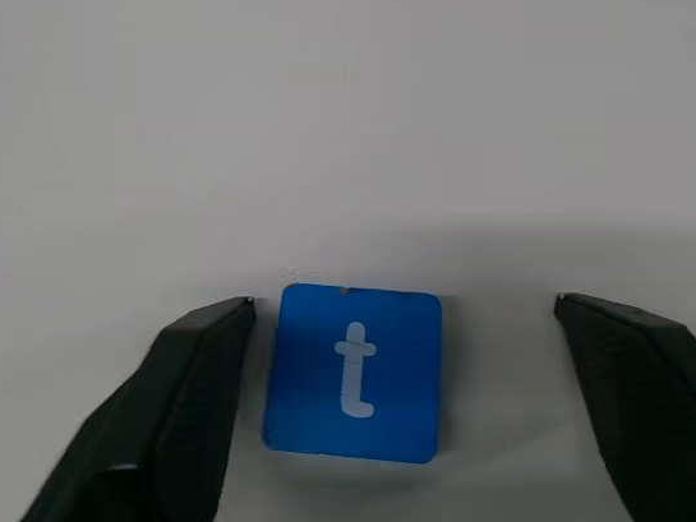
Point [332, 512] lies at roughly 0.101 m from the camera.
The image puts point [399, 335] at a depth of 0.098 m.
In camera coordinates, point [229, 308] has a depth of 0.100 m.
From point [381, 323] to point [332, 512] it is 0.040 m.
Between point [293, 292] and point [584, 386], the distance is 0.058 m.
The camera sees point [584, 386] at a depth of 0.093 m.
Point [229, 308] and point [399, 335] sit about 0.034 m from each other.
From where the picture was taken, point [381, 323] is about 0.098 m away.
